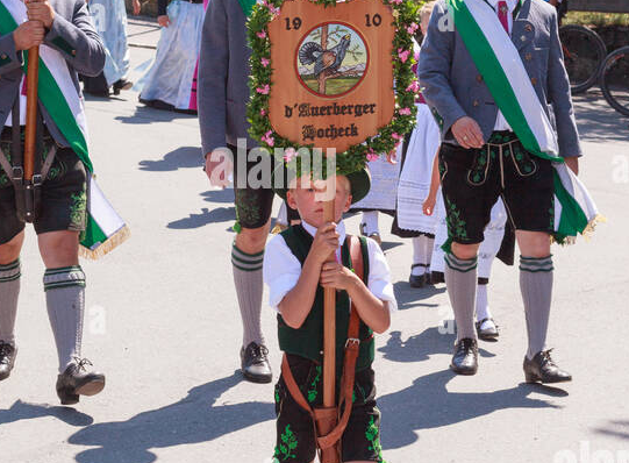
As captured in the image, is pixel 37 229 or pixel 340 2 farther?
pixel 37 229

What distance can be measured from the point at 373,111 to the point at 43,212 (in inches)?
98.4

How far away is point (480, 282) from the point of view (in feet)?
28.4

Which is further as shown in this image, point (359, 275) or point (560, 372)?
point (560, 372)

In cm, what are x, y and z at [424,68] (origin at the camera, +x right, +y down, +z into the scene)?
(49, -73, 767)

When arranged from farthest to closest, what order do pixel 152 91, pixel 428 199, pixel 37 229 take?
pixel 152 91
pixel 428 199
pixel 37 229

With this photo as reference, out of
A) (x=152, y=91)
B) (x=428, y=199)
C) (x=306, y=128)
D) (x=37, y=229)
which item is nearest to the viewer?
(x=306, y=128)

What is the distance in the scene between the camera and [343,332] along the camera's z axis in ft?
16.3

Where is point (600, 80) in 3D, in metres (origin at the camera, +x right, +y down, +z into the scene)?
(2.89, -1.52, 17.33)

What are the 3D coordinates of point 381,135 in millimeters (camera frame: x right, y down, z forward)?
(197, -281, 5001)

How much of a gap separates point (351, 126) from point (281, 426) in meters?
0.90

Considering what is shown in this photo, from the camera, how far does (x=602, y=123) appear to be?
53.2 feet

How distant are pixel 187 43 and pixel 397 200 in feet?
22.7

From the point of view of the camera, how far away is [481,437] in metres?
6.82

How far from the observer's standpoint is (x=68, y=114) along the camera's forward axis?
714 cm

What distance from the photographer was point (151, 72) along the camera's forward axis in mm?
15853

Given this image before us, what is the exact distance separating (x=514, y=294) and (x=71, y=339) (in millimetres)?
3081

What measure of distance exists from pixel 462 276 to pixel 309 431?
2900mm

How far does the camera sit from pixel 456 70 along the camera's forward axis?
7.65m

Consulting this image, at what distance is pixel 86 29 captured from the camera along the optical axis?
7194 mm

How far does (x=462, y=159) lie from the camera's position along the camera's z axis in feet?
25.2

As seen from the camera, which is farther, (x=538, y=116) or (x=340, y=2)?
(x=538, y=116)

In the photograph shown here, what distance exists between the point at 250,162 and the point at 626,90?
10907 mm
